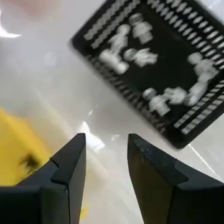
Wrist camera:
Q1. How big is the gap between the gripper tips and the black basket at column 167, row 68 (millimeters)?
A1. The Euclidean distance from the gripper fingertips to the black basket at column 167, row 68 is 167 mm.

